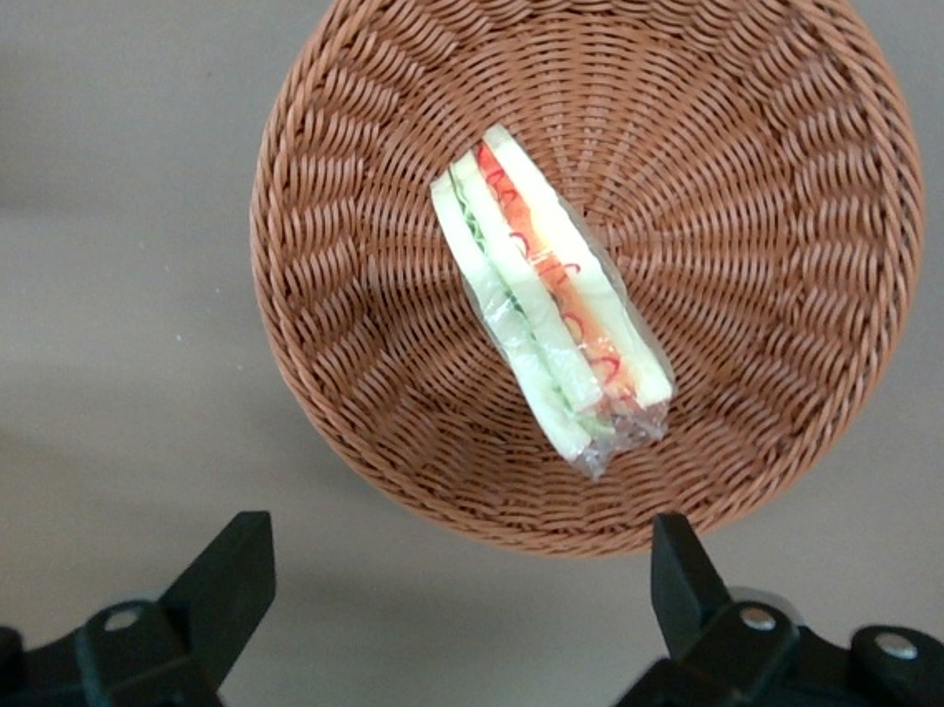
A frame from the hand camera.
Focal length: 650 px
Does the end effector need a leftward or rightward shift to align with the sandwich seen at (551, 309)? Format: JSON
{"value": "right"}
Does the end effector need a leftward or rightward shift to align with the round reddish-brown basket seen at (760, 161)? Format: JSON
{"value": "right"}
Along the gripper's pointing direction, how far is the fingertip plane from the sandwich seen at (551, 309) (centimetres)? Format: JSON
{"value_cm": 7.7}
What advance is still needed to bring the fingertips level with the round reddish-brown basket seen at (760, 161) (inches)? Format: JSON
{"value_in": 6.4}
